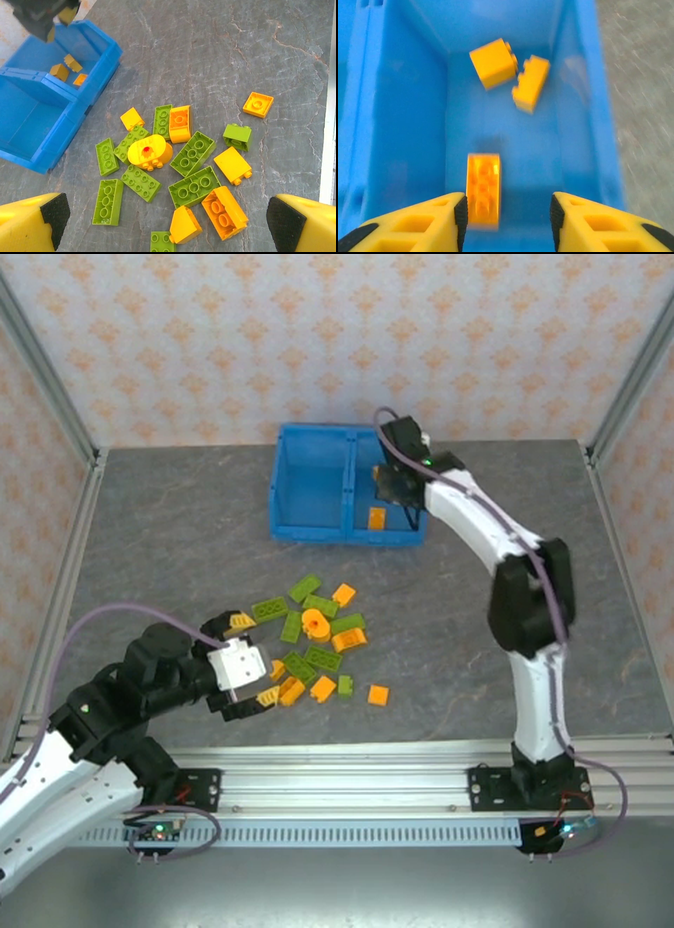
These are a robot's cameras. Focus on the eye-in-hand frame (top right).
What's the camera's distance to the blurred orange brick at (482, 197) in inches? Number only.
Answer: 8
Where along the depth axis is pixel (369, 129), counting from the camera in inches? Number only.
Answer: 5
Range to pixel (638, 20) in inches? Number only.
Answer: 10
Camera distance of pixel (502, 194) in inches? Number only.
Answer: 8
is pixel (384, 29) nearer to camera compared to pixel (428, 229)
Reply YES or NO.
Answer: NO.
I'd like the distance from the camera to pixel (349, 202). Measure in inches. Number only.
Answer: 5
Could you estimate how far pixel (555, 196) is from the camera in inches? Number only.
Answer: 3
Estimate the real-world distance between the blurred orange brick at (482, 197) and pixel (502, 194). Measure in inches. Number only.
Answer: 1
